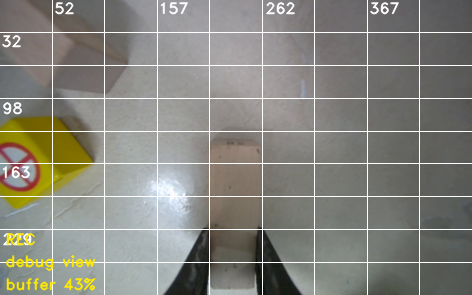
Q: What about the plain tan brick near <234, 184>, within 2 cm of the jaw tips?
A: no
